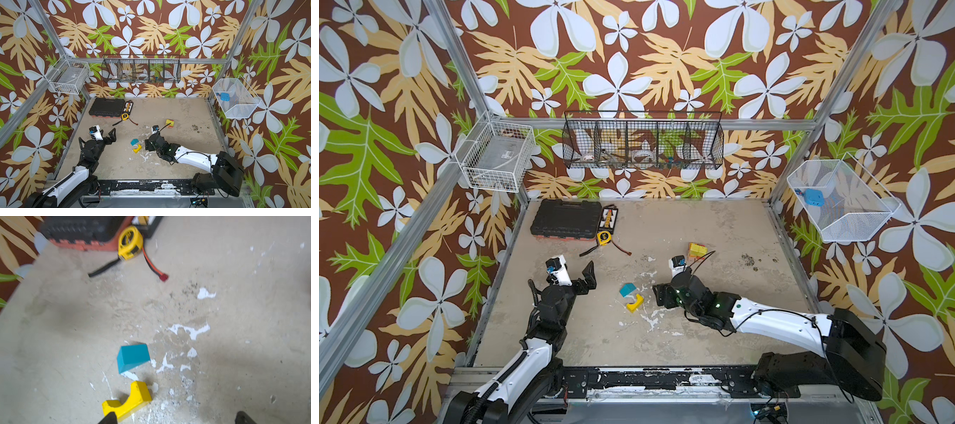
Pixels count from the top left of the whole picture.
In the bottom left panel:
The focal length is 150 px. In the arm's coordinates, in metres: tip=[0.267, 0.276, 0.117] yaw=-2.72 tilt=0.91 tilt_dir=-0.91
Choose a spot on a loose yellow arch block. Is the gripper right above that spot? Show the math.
Loose yellow arch block: pixel (130, 401)
Going straight down, the gripper lands at: (198, 412)
Offset right in the image ≈ -0.083 m
Offset up in the image ≈ 0.014 m
Image right, in the arm's axes = (cos(yaw), sin(yaw)) = (cos(-2.72), sin(-2.72)) = (-0.912, -0.409)
Image up, in the arm's axes = (-sin(yaw), cos(yaw)) = (0.409, -0.912)
Move = offset right × image right + offset up × image up = -0.083 × (-0.912, -0.409) + 0.014 × (0.409, -0.912) = (0.081, 0.021) m
New position = tip + move = (0.267, 0.276) + (0.081, 0.021) = (0.348, 0.297) m
Length of the move = √(0.081² + 0.021²) = 0.084 m
Lined up (within 0.02 m)? 0.084 ≥ 0.02, so no
